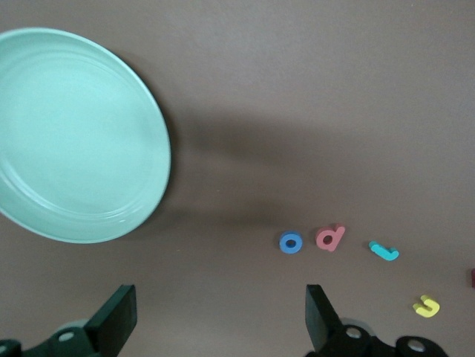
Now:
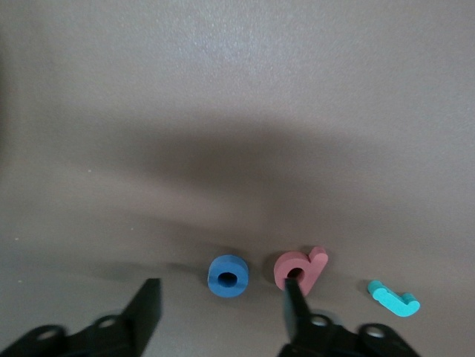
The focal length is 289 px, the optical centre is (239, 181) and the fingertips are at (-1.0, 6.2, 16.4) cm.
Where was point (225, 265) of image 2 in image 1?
[289, 236]
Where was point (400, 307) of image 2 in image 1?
[387, 255]
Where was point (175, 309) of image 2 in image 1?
[261, 260]
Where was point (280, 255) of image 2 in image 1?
[318, 229]
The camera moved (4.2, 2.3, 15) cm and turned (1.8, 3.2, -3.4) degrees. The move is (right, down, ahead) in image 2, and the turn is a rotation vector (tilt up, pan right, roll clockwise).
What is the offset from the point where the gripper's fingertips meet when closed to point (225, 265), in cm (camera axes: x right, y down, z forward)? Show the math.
In image 1: (289, 236)
Lens distortion: small
Corrected for the turn = (289, 236) rotated by (-1.8, -3.2, 3.4) degrees = (269, 247)
Shift in x = 269 - 225 = 44 px
Pixels from centre = 269 - 239 = 30 px
Depth = (focal length · move right - pixels from centre · move ahead) / shift = (289 · 4.2 - 30 · 15) / 44 = (1213.8 - 450) / 44 = 763.8 / 44 = 17.4 cm
Right of the camera = (x - centre x) · depth / focal length = (225 - 239) · 17.4 / 289 = -0.8 cm
Down from the camera = (y - centre y) · depth / focal length = (265 - 181) · 17.4 / 289 = 5.1 cm
Offset = (right, down, depth) - fingertips = (-0.8, 5.1, 17.4) - (-1.0, 6.2, 16.4) = (0.2, -1.1, 1.0) cm
Is that point where the fingertips would close? maybe
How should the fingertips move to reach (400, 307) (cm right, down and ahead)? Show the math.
In image 1: (387, 255)
Lens distortion: small
Corrected for the turn = (387, 255) rotated by (-1.8, -3.2, 3.4) degrees = (364, 271)
Shift in x = 364 - 400 = -36 px
Pixels from centre = 364 - 239 = 125 px
Depth = (focal length · move right - pixels from centre · move ahead) / shift = (289 · 4.2 - 125 · 15) / (-36) = (1213.8 - 1875) / (-36) = -661.2 / (-36) = 18.4 cm
Right of the camera ≈ 10.4 cm
Down from the camera ≈ 8.1 cm
Offset = (right, down, depth) - fingertips = (10.4, 8.1, 18.4) - (-1.0, 6.2, 16.4) = (11.4, 1.9, 2.0) cm
Is that point where the fingertips would close? no
